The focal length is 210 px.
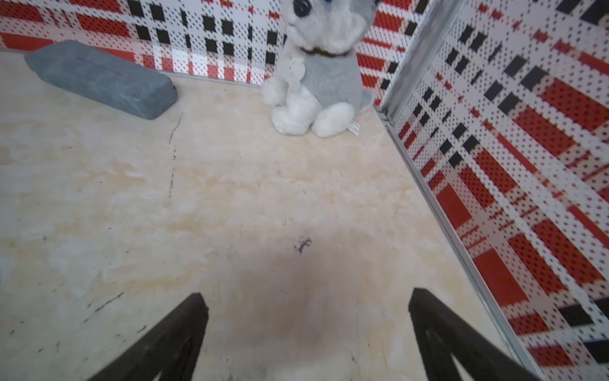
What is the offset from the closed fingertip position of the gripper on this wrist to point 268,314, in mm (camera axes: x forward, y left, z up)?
(95, 34, -55)

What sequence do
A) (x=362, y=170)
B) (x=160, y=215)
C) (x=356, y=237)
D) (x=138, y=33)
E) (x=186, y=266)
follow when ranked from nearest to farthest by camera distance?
(x=186, y=266)
(x=160, y=215)
(x=356, y=237)
(x=362, y=170)
(x=138, y=33)

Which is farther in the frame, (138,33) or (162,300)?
(138,33)

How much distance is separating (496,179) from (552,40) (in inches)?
6.48

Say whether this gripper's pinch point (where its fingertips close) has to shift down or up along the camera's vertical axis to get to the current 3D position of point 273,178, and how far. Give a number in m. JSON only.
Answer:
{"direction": "up", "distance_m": 0.061}

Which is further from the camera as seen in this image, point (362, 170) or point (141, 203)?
point (362, 170)

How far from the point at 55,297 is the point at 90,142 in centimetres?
17.0

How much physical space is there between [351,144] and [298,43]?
17.5 cm

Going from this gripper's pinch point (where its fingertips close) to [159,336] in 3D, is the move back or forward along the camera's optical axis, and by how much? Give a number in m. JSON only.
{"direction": "back", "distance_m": 0.022}

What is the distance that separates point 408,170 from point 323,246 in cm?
21.2

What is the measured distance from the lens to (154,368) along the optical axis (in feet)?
0.23

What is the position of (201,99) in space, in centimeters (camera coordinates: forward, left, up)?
(35.0, 17.2, 13.5)

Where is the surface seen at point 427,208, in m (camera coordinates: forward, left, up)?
(0.319, -0.181, -0.029)

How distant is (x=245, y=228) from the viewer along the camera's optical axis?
234mm

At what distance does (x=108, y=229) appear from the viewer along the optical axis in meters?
0.20

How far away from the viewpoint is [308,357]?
17.8 cm

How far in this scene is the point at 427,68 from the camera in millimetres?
432

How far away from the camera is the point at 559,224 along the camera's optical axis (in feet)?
0.81

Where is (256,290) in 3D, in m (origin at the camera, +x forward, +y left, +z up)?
(0.200, 0.047, -0.090)

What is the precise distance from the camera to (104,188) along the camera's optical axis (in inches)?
8.83

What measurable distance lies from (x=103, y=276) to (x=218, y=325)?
0.10 m

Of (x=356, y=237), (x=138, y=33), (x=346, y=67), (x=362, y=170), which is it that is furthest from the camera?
(x=138, y=33)

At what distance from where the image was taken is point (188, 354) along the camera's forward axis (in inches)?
3.40

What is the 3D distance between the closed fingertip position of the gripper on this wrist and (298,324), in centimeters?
11.5

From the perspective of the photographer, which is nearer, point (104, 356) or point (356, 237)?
point (104, 356)

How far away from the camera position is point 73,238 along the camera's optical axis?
0.19 m

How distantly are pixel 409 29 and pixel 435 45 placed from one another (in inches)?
2.26
